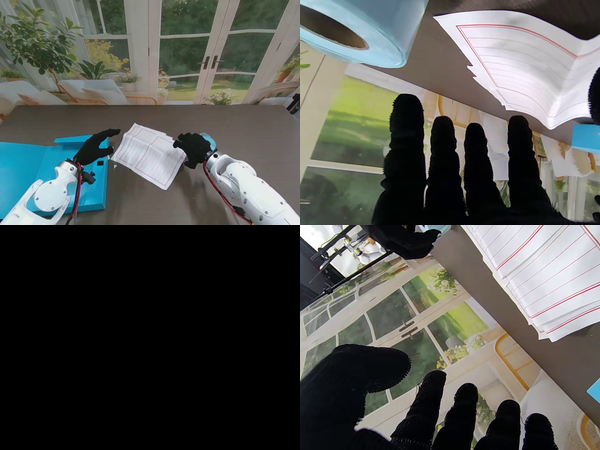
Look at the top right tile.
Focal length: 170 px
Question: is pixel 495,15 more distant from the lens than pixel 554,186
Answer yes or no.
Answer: no

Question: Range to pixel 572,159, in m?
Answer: 0.953 m

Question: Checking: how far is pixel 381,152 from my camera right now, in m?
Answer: 0.411 m

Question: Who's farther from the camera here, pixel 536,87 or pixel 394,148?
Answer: pixel 536,87

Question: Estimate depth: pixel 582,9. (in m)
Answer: 0.102 m

